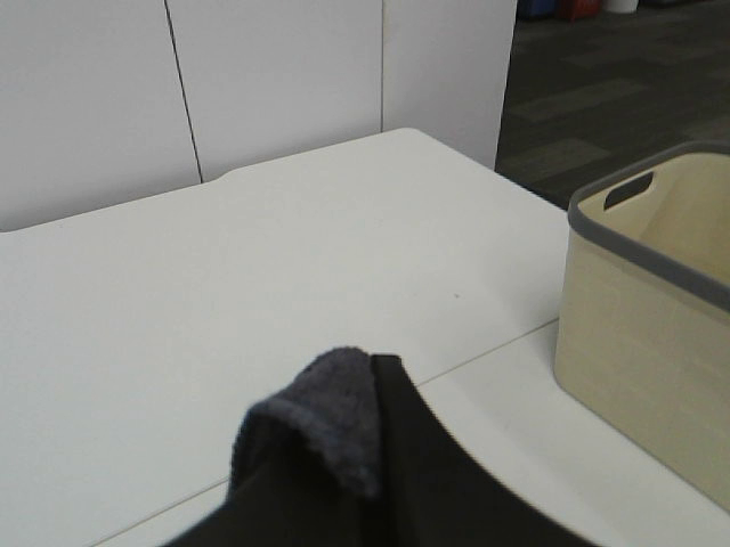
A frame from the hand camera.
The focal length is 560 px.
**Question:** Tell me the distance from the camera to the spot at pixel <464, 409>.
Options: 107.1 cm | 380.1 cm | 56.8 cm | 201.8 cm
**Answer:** 56.8 cm

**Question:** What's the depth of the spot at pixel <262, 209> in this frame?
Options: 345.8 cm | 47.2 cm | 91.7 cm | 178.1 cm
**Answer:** 91.7 cm

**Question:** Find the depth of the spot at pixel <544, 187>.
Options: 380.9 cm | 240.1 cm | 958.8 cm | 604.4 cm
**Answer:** 240.1 cm

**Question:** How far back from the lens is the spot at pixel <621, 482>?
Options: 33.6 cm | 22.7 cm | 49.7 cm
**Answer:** 49.7 cm

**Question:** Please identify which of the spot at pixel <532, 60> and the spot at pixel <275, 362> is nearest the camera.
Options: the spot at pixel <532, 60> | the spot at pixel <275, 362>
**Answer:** the spot at pixel <275, 362>

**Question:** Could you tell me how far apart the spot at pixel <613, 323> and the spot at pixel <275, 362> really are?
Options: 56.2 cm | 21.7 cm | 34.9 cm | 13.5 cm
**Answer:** 34.9 cm

